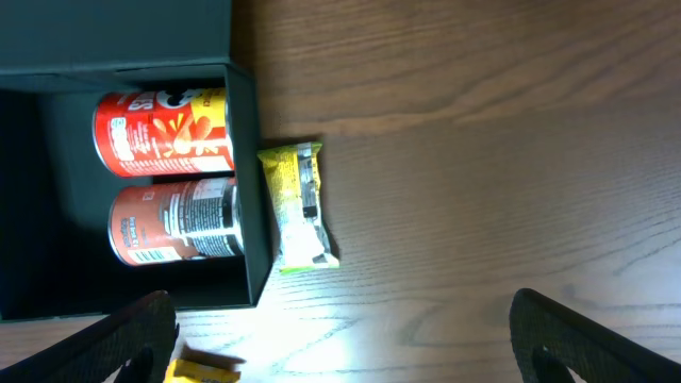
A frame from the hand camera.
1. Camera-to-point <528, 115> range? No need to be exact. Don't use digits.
Thirty-two centimetres
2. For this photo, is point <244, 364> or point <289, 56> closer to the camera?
Point <289, 56>
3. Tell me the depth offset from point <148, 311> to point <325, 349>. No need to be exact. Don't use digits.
Twenty-eight centimetres
